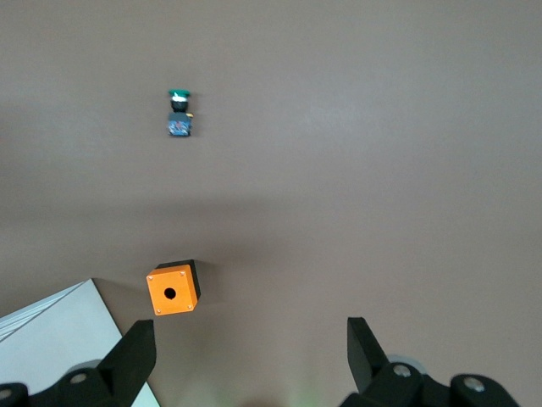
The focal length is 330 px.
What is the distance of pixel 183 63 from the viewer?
1.910 ft

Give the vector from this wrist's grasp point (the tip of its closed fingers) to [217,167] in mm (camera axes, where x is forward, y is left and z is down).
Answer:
(448, 93, -129)

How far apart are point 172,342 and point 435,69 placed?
727mm

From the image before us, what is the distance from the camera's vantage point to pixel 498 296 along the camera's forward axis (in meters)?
0.637

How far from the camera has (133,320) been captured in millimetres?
666

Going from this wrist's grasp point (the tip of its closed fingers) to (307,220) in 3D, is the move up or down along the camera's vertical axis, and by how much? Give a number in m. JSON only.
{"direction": "up", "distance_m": 0.029}

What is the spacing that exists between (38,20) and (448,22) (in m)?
0.717

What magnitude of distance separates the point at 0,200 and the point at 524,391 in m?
1.118

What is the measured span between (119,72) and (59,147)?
18.4 centimetres

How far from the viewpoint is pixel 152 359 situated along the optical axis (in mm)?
147

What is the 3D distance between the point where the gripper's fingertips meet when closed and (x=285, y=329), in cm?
53.6

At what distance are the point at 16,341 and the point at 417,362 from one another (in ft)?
2.283

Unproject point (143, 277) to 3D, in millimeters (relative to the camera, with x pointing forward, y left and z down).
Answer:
(651, 258, 145)

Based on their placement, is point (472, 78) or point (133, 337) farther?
point (472, 78)

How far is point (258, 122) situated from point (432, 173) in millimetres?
333

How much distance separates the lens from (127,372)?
0.121m

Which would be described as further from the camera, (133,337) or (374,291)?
(374,291)

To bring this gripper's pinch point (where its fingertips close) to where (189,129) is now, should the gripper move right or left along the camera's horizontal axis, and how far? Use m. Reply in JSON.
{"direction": "left", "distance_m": 0.138}

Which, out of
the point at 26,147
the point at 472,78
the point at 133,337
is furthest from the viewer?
the point at 26,147

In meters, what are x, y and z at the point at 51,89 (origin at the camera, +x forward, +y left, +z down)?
(0.596, 0.407, -0.212)

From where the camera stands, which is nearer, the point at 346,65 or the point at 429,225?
the point at 346,65

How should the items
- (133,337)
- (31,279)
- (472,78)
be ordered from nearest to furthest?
(133,337)
(472,78)
(31,279)

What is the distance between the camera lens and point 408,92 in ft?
1.899

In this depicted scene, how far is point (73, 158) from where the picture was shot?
0.616 metres

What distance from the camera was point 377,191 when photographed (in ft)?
2.002

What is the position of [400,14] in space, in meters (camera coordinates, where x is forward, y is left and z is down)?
(0.557, -0.218, -0.326)

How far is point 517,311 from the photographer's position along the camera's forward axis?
2.104 feet
